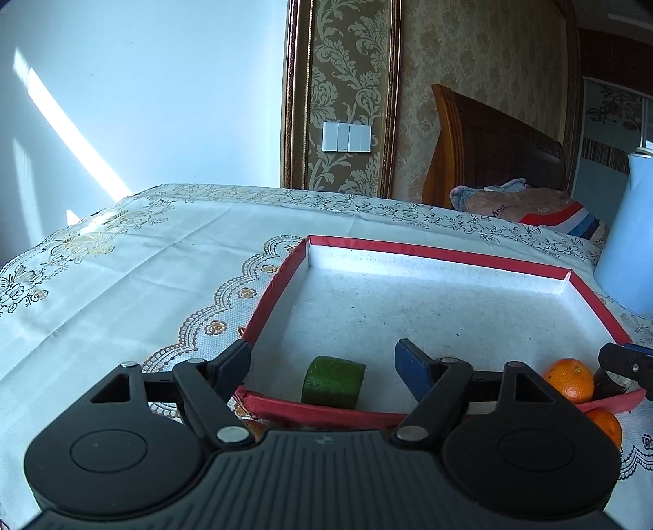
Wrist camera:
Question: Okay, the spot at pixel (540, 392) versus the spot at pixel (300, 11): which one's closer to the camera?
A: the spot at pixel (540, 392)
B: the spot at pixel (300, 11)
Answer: A

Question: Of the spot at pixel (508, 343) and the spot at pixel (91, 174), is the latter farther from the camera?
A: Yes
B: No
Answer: A

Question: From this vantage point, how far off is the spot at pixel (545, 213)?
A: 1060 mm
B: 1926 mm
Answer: A

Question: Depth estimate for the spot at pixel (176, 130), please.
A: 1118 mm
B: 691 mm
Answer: B

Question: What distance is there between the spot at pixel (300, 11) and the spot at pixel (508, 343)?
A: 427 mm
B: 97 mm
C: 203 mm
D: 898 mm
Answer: D

